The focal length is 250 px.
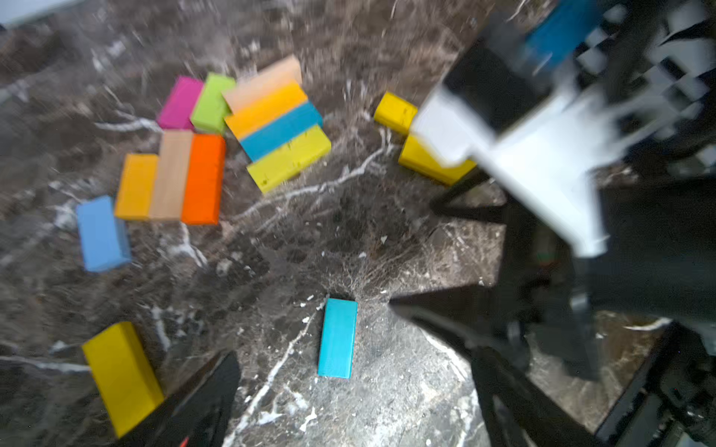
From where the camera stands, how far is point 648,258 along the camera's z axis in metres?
0.096

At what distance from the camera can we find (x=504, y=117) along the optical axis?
0.092 m

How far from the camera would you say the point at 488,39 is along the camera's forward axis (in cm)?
8.1

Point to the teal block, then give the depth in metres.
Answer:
(337, 336), 0.225 metres

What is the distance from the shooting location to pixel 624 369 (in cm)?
25.4

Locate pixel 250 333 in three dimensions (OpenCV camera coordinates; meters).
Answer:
(-0.094, 0.101, 0.232)

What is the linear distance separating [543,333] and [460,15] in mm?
420

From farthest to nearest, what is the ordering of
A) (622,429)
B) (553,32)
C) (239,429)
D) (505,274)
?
(622,429), (239,429), (505,274), (553,32)

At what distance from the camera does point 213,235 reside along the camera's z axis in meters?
0.253

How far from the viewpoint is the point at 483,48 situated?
0.082m

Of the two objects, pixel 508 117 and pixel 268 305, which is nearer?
pixel 508 117

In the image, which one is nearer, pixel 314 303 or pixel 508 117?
pixel 508 117

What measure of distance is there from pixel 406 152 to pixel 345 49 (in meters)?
0.163

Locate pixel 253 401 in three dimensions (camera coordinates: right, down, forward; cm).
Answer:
(-8.5, 15.1, 21.8)

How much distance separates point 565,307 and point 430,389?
18.6 cm

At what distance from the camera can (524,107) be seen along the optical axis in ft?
0.286

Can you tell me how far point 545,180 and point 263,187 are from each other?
23.0 centimetres

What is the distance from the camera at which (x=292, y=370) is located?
8.96 inches
